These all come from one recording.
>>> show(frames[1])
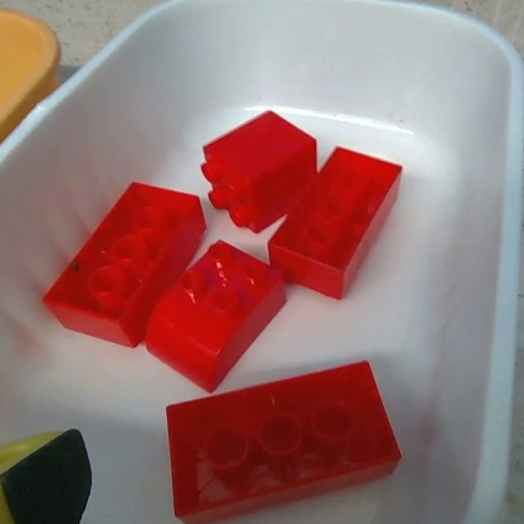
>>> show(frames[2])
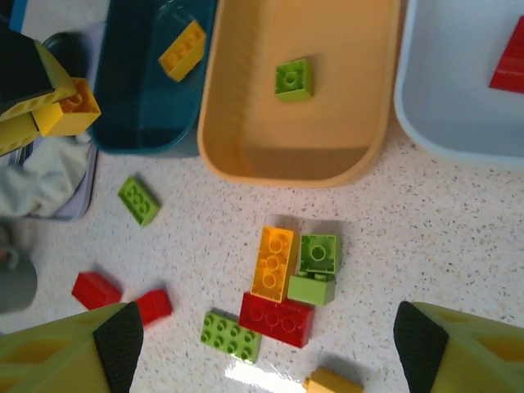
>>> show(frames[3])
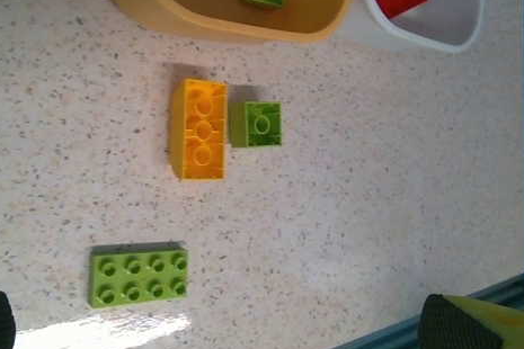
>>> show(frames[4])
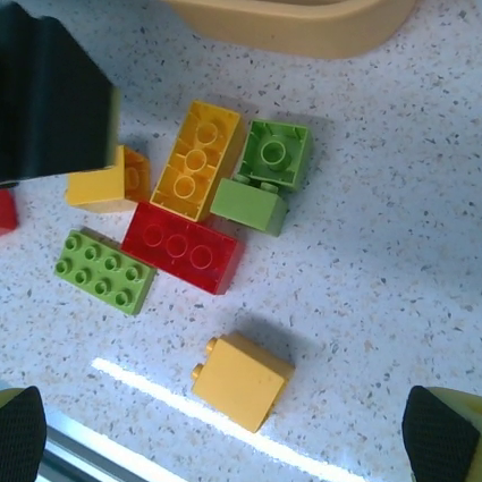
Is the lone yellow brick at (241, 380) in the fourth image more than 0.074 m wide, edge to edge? No
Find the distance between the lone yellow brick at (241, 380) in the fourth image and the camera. 0.216 m
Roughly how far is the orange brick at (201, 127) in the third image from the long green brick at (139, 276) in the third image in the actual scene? 0.102 m
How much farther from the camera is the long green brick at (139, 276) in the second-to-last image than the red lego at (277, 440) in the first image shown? 0.131 m
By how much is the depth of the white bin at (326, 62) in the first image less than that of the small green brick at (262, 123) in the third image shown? 0.083 m
